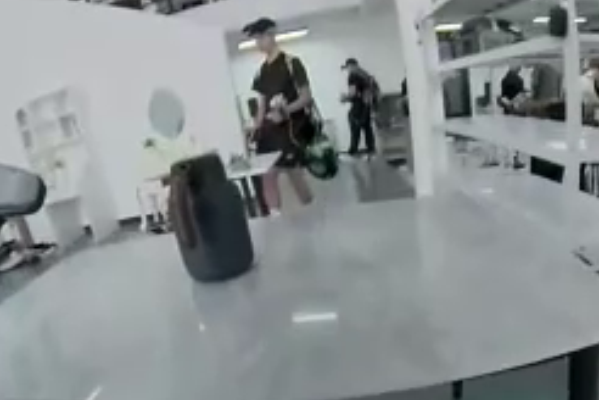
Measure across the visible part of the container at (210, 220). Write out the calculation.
Actual size: about 13.1 cm
Edges: (171, 228), (245, 210)
Size in pixels = sqrt((245 - 171)^2 + (228 - 210)^2) = 76 px
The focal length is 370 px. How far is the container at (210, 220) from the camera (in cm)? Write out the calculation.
Depth = focal length * actual size / size in pixels = 370 * 13.1 / 76 = 63.8 cm
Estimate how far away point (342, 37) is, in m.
5.540
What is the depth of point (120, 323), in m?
0.584
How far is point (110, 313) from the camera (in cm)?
62.3
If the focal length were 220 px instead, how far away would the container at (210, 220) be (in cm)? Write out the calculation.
Depth = focal length * actual size / size in pixels = 220 * 13.1 / 76 = 37.9 cm
